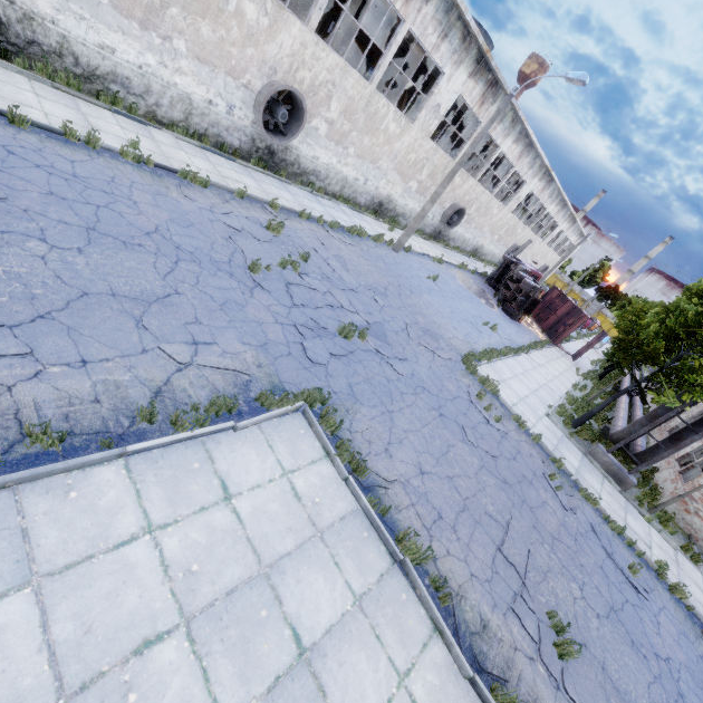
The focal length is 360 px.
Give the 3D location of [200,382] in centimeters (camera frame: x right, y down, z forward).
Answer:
(-251, 51, 595)

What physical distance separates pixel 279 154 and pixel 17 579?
17497 millimetres

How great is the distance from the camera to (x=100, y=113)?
36.0ft

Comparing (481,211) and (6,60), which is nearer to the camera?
(6,60)

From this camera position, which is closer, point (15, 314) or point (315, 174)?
point (15, 314)

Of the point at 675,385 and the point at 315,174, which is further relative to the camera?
the point at 315,174

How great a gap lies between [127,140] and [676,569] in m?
21.8

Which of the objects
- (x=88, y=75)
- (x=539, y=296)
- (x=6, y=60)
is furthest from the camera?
(x=539, y=296)

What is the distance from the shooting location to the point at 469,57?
18633 millimetres

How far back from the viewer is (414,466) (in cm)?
760

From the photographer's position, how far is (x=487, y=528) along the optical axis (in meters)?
7.54

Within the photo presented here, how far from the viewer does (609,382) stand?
93.8 feet

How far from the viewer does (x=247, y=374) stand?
21.6ft

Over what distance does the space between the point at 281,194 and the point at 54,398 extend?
524 inches

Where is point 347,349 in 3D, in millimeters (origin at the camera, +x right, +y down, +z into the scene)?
(-98, -45, 9321)

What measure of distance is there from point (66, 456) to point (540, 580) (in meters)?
8.56

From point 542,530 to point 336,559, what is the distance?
20.4 feet

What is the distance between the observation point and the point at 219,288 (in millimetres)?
8101

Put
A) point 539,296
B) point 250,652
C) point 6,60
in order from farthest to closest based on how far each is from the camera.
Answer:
point 539,296 → point 6,60 → point 250,652

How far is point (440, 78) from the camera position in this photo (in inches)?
738

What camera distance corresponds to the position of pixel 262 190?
14517 mm

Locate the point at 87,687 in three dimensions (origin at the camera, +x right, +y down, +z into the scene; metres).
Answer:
(-2.23, 2.85, 3.02)

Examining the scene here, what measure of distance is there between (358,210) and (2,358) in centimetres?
1974
